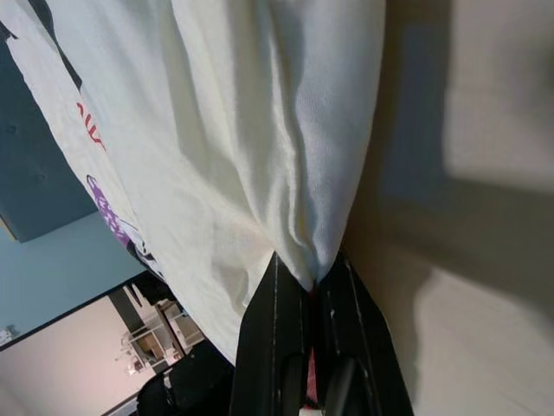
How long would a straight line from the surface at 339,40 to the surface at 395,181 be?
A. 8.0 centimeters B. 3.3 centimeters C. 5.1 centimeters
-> B. 3.3 centimeters
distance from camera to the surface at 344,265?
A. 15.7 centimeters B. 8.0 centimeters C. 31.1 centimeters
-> B. 8.0 centimeters
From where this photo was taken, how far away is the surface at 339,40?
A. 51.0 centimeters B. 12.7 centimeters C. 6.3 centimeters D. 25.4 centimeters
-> C. 6.3 centimeters
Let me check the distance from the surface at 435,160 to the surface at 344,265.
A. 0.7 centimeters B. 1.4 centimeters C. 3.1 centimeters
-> C. 3.1 centimeters
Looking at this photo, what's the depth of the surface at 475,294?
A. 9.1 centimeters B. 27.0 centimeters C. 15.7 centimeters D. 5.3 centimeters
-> A. 9.1 centimeters
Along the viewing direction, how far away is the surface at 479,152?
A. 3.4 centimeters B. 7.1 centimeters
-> B. 7.1 centimeters
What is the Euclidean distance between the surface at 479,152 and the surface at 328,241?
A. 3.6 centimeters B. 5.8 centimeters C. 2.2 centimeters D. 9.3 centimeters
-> A. 3.6 centimeters
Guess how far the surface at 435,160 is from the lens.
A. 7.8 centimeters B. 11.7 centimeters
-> A. 7.8 centimeters
